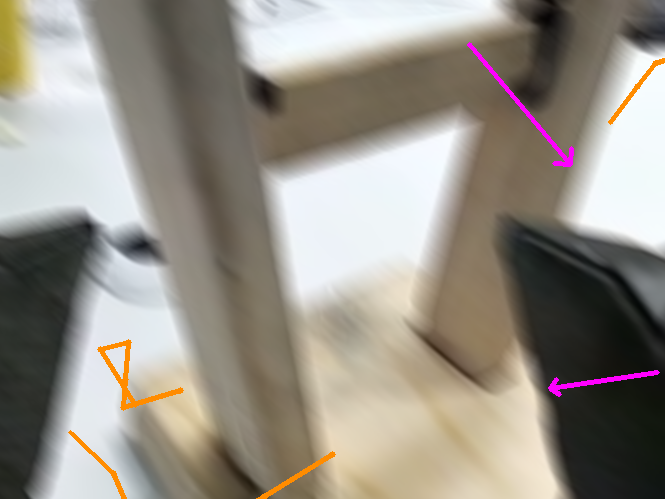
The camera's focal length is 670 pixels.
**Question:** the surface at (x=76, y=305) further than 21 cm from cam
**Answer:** No.

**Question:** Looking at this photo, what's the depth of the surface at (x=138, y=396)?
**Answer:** Maybe 22.1 cm.

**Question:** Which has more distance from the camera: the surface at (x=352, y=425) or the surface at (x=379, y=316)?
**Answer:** I think the surface at (x=379, y=316).

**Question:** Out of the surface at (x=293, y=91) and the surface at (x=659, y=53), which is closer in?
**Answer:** The nearer one is the surface at (x=293, y=91).

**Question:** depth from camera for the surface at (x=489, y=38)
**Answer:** It's about 17.8 cm away.

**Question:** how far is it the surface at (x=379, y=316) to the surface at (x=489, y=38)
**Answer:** Estimated: 12.5 cm.

